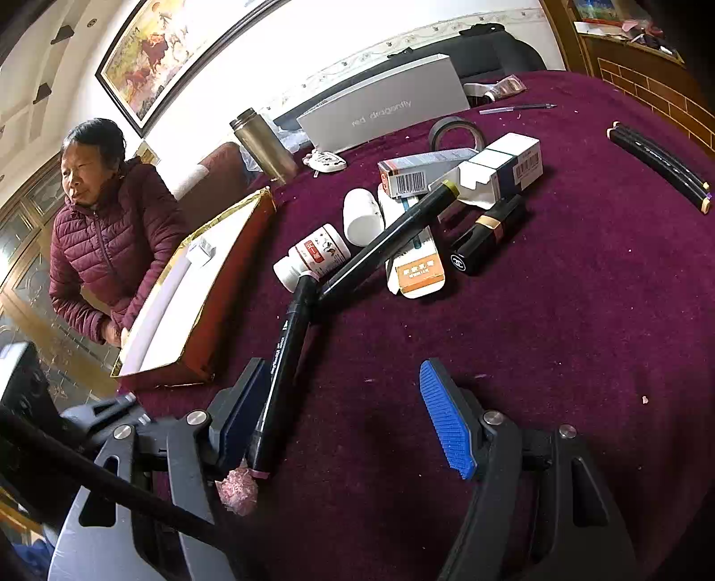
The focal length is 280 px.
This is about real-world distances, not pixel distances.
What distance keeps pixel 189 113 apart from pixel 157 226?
66.96 inches

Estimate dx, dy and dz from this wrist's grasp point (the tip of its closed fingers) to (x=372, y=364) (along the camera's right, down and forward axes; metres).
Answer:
(0.016, 0.005, 0.029)

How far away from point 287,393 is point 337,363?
3.7cm

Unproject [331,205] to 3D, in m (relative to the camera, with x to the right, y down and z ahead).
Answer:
(-0.015, -0.108, 0.328)

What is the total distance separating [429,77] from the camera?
0.309 meters

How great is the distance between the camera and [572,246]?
128 millimetres

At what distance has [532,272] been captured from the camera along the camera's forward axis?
137 millimetres

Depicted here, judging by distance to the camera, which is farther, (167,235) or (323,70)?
(323,70)

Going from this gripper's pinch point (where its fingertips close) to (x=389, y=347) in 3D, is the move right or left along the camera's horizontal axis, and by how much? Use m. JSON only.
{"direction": "right", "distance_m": 0.026}

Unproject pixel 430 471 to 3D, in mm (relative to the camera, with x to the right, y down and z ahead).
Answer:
(39, 81, 101)

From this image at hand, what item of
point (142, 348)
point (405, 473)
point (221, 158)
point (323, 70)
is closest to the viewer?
point (405, 473)

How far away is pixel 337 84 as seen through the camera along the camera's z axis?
126.0cm

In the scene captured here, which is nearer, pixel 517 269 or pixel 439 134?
pixel 517 269

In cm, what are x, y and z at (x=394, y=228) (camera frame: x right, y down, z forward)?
(3.3, -4.3, 17.6)

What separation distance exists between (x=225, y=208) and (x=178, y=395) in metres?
1.518

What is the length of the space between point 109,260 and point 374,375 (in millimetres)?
667

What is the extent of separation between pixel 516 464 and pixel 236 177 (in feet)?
6.145

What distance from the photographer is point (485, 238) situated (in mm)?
153

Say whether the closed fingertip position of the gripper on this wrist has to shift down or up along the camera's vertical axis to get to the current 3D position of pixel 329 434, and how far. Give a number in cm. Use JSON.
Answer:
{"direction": "down", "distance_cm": 4.3}

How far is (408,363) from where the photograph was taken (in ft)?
0.479

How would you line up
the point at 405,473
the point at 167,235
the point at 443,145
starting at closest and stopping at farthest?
the point at 405,473 → the point at 443,145 → the point at 167,235

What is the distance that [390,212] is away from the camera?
0.719ft

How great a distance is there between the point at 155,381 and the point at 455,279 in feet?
1.057

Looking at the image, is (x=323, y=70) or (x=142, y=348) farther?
(x=323, y=70)

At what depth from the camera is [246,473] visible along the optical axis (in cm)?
12.9

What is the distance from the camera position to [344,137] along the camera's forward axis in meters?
0.430

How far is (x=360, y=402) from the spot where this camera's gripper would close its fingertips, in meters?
0.030
